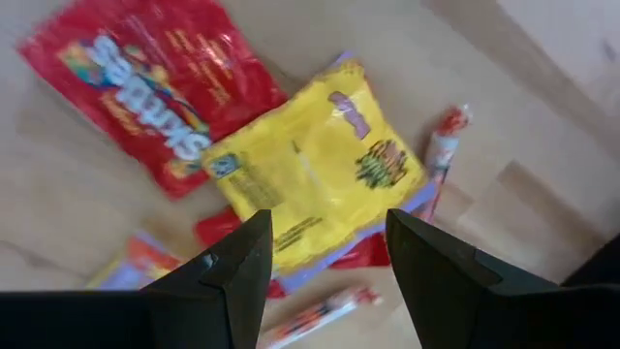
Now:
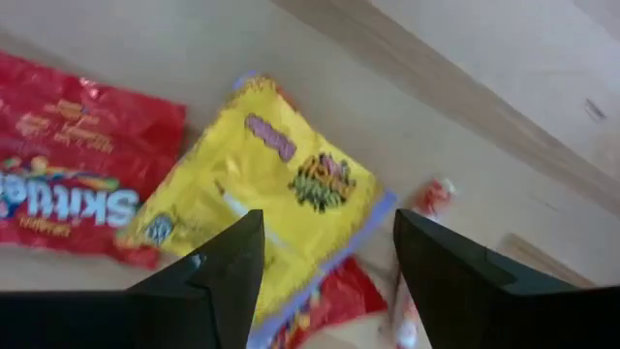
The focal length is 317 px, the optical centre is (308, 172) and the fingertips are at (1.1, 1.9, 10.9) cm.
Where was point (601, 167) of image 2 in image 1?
[602, 105]
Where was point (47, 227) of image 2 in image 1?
[122, 118]
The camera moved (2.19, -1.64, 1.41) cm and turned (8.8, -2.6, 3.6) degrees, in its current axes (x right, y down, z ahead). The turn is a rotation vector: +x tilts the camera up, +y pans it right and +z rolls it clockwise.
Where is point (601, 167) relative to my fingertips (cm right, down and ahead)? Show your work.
Same point in image 1: (602, 105)
Lens distortion: small
Without the rotation = (602, 105) rotated by (-8.8, 2.6, -3.6) degrees = (618, 134)
Shift in y = 134 - 167 = -33 px
Pixels from centre = 134 - 172 = -38 px
Depth = (focal length × move down - pixels from centre × move ahead) / shift = (317 × (-1.64) - (-38) × 1.41) / (-33) = (-519.88 - (-53.58)) / (-33) = -466.3 / (-33) = 14.1 cm
Right of the camera ≈ 13.2 cm
Down from the camera ≈ -0.2 cm
Offset = (right, down, depth) - fingertips = (13.2, -0.2, 14.1) - (1.1, 1.9, 10.9) = (12.1, -2.1, 3.2) cm
Would closing now pinch that exact spot? no
